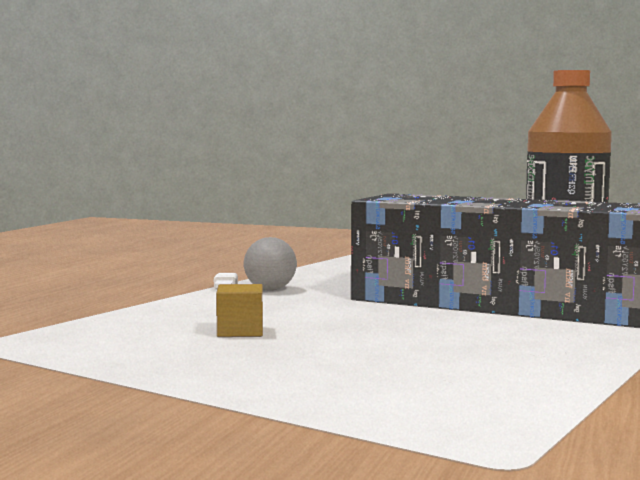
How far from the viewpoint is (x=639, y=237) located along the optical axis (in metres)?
0.556

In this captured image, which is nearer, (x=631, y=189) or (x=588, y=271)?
(x=588, y=271)

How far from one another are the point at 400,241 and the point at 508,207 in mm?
78

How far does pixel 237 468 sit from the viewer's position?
0.338 metres

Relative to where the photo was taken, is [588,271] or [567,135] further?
[567,135]

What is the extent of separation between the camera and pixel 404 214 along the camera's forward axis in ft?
2.036

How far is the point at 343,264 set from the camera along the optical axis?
0.805 metres

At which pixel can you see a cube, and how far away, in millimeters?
(239,310), 534 millimeters

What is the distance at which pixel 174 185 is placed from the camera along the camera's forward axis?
4.132 meters

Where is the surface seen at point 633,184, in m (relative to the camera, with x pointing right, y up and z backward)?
(1.399, 0.248, -4.057)

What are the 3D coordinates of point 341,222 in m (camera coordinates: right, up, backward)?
(0.098, 0.079, -4.127)

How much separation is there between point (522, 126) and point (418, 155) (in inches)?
18.76

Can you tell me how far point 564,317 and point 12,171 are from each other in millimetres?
3911

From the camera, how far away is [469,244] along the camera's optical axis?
0.603 m

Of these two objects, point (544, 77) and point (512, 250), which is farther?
point (544, 77)

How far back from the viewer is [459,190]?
13.412 feet

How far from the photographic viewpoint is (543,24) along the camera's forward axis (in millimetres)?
3979

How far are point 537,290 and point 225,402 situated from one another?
0.840 ft
